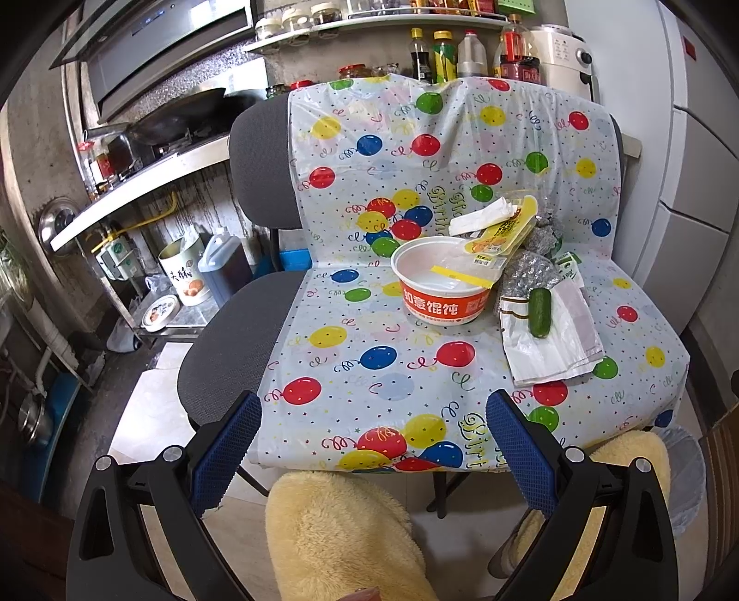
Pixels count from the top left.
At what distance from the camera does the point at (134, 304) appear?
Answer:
Looks like 124.4 cm.
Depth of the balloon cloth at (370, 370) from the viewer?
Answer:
Approximately 34.1 cm.
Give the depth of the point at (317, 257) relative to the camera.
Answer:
56.7 cm or so.
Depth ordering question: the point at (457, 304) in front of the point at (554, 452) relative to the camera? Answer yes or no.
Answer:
no
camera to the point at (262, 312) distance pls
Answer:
45.5 cm.
